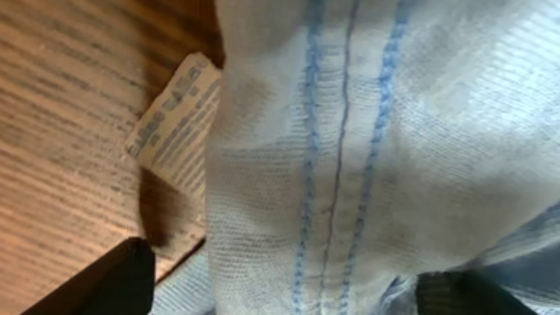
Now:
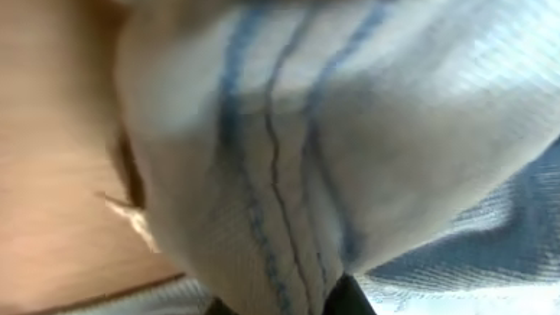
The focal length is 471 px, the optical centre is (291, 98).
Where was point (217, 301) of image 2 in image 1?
on the gripper
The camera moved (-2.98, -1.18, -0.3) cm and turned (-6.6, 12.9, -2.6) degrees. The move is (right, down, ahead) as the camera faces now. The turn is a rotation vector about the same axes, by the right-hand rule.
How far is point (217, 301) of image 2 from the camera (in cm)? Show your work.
Same point in image 1: it moves with the camera, so can't triangulate
Estimated depth ≈ 6.7 cm
